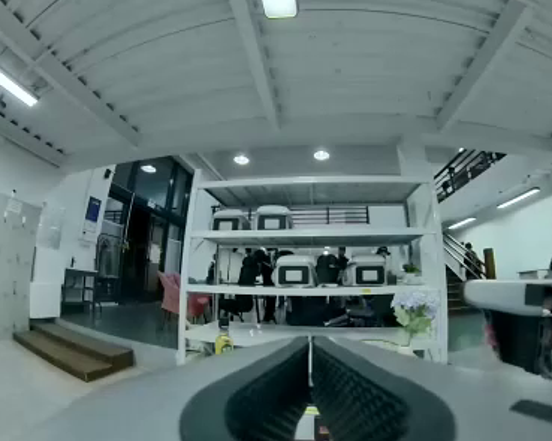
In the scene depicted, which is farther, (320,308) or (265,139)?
(265,139)

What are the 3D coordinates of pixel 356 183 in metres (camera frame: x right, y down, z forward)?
(0.640, -0.305, 1.717)

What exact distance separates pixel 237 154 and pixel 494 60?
19.059 ft

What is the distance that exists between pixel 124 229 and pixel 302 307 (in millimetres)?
4737

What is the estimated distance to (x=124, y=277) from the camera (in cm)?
474.9

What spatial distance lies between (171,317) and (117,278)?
1.753 meters

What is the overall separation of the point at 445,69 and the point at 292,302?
2782 mm

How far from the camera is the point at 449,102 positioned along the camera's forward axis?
1871 mm

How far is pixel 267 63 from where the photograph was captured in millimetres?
1809

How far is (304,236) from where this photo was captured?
65.68 inches

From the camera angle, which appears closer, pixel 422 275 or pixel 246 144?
pixel 422 275

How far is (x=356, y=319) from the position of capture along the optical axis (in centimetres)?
220.0

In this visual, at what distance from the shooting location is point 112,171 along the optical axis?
4.475m

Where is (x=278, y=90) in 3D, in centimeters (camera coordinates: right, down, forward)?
(0.3, -134.7, 217.2)

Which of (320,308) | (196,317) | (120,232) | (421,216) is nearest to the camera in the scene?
(421,216)

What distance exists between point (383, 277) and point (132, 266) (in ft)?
18.227

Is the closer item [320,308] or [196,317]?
[320,308]

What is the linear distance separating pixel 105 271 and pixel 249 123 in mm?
4202

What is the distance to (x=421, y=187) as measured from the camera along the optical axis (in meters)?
1.956

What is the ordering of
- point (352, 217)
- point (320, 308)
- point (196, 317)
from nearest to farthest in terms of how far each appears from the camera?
point (320, 308) < point (196, 317) < point (352, 217)

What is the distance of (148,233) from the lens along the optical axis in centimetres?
571.2

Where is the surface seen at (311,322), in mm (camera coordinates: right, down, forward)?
(343, 1029, 2127)

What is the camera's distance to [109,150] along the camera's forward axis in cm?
306.4
